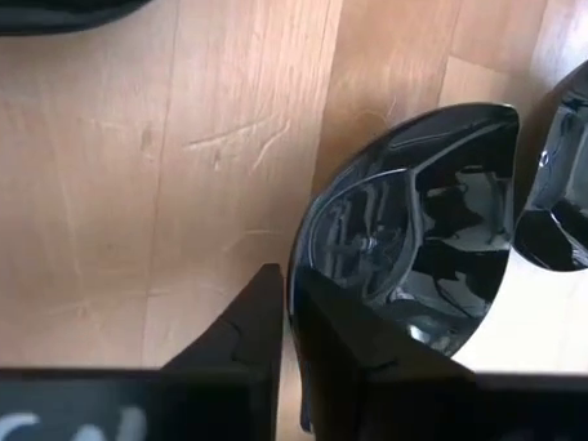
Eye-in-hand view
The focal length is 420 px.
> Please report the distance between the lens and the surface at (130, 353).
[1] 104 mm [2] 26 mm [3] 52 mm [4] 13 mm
1
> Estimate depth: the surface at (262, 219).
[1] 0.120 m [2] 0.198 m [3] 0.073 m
1
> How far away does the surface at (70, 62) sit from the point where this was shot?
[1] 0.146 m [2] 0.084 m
2
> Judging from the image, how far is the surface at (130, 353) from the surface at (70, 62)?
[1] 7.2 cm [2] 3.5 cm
1
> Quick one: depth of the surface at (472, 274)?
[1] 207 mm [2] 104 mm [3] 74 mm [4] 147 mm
4
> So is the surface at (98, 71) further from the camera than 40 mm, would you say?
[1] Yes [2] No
1
